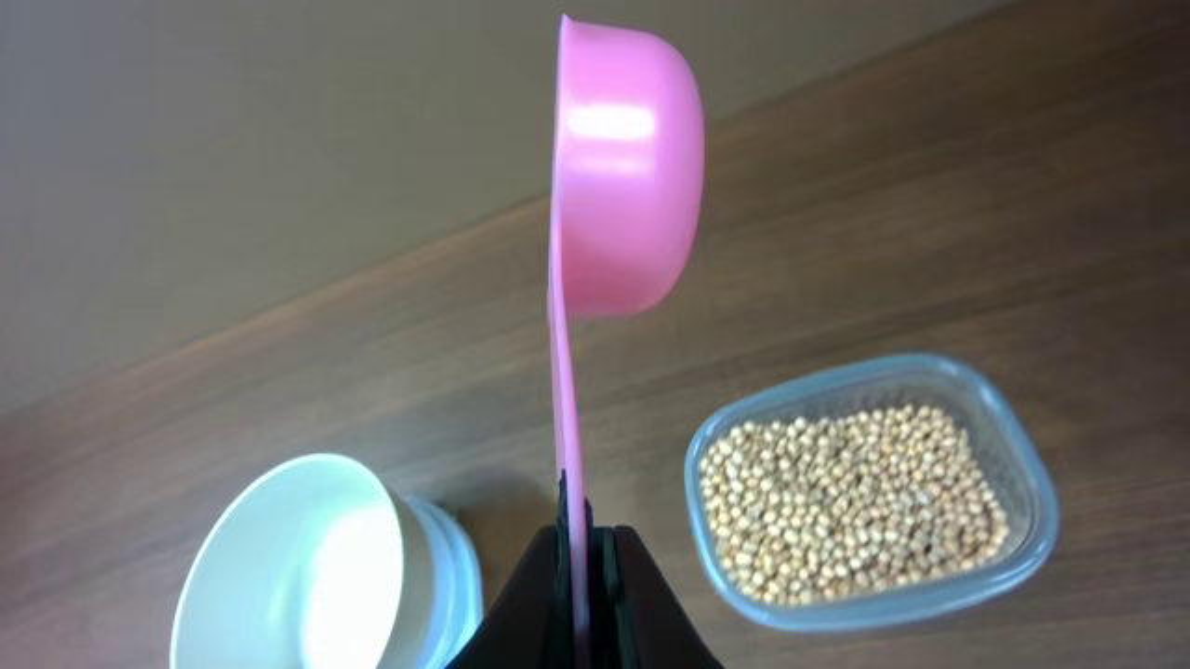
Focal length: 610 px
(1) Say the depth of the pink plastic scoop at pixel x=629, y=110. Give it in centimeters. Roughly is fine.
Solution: about 11 cm
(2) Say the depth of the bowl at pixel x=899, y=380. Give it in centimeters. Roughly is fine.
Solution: about 31 cm
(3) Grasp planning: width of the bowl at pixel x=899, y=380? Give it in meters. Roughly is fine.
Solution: about 0.16 m
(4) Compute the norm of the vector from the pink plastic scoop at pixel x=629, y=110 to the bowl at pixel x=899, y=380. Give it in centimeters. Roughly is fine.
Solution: about 26 cm
